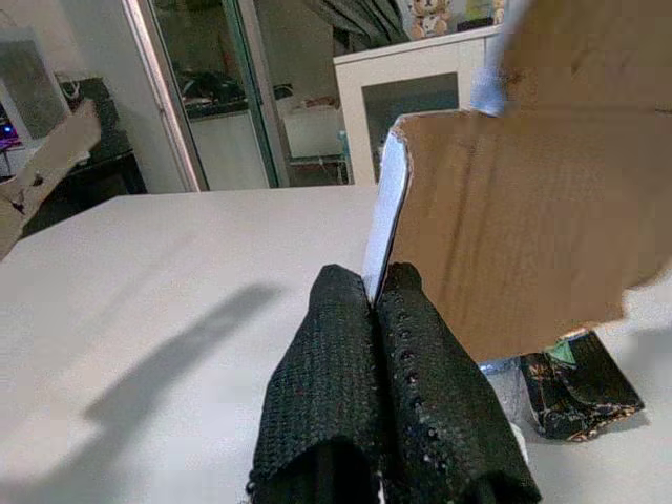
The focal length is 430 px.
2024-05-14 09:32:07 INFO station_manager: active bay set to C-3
Q1. which one closer to camera, the spot at (647,392) or the spot at (338,308)? Reply in plain English.
A1. When the spot at (647,392) and the spot at (338,308) are compared by distance to the camera, the closer is the spot at (338,308).

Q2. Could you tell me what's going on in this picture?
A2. A gripper with two black, textured fingers is holding a torn brown sheet over a white table. A small dark item with ragged orange-brown edges lies on the table at the right. Behind the table are a glass door and a white cabinet with a teddy bear on top.

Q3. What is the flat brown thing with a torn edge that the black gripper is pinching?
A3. It is a piece of cardboard.

Q4. Judging by depth only, is the spot at (191,357) nearer to the viewer than the spot at (552,240)? Write 1 for yes and 0 for no.
A4. 0

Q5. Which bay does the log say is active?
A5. The log says the active bay is C-3.

Q6. Which lies at the greater depth: the cardboard located at (525,221) or the spot at (119,449)? Reply in plain English.
A6. Between the cardboard located at (525,221) and the spot at (119,449), the more distant from the lens is the spot at (119,449).

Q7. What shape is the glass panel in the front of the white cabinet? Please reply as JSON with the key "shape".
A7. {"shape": "rectangular"}

Q8. Check whether the spot at (113,445) lies at a greater depth than the spot at (560,403). Write 1 for yes and 0 for no.
A8. 1

